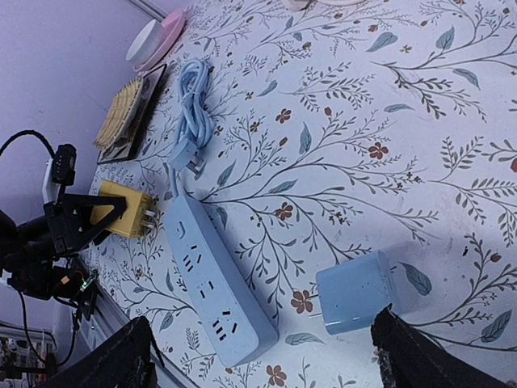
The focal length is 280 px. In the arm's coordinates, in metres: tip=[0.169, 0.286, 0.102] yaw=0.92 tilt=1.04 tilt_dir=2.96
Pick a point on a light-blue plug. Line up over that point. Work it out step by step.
Light-blue plug: at (355, 292)
Where the gripper would land: (336, 322)
Gap right in the picture ≈ 0.013 m
Gap up in the picture ≈ 0.016 m
Picture right, in the arm's axes = (cos(yaw), sin(yaw)) = (cos(0.92), sin(0.92)) = (0.606, 0.796)
Picture up, in the arm's axes = (-sin(yaw), cos(yaw)) = (-0.796, 0.606)
Move = gap right × picture right + gap up × picture up = 0.013 × (0.606, 0.796) + 0.016 × (-0.796, 0.606) = (-0.005, 0.020) m
New position = tip + move = (0.169, 0.286) + (-0.005, 0.020) = (0.164, 0.306) m
Length of the move = √((-0.005)² + 0.020²) = 0.021 m
Lined up before the move (within 0.02 m)? 0.021 ≥ 0.02, so no
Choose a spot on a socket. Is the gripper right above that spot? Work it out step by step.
Socket: at (215, 279)
Where the gripper would land: (336, 322)
Gap right in the picture ≈ -0.097 m
Gap up in the picture ≈ 0.035 m
Picture right, in the arm's axes = (cos(yaw), sin(yaw)) = (cos(0.92), sin(0.92)) = (0.606, 0.796)
Picture up, in the arm's axes = (-sin(yaw), cos(yaw)) = (-0.796, 0.606)
Move = gap right × picture right + gap up × picture up = -0.097 × (0.606, 0.796) + 0.035 × (-0.796, 0.606) = (-0.087, -0.056) m
New position = tip + move = (0.169, 0.286) + (-0.087, -0.056) = (0.082, 0.230) m
Length of the move = √((-0.087)² + (-0.056)²) = 0.103 m
Lined up (within 0.02 m)? 0.103 ≥ 0.02, so no
